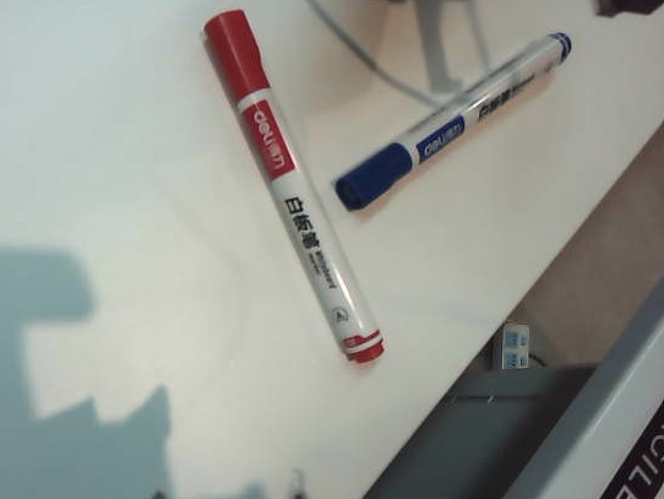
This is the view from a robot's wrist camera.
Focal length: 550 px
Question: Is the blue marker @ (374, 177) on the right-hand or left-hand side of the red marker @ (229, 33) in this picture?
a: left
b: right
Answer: b

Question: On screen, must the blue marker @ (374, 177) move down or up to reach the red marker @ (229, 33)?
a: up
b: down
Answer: a

